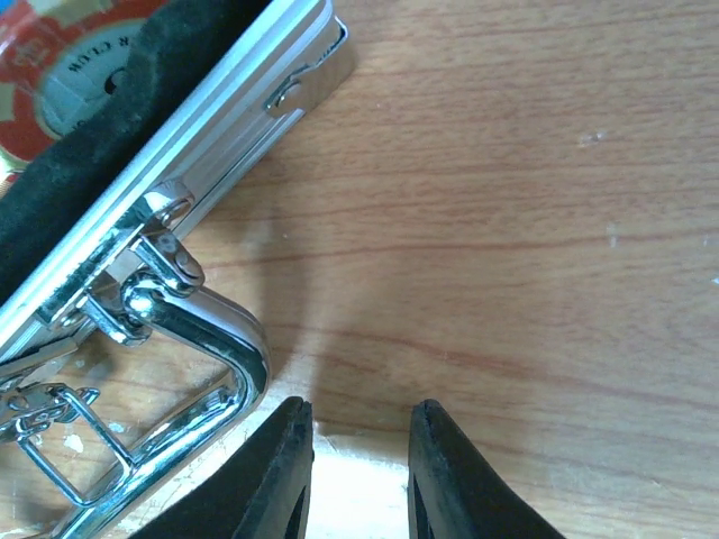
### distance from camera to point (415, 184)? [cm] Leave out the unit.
9.1

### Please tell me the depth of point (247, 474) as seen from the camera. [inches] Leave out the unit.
2.4

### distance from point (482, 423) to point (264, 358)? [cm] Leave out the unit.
4.9

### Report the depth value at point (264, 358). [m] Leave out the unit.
0.090

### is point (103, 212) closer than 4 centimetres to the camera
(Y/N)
N

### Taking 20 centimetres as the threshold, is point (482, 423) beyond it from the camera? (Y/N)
N

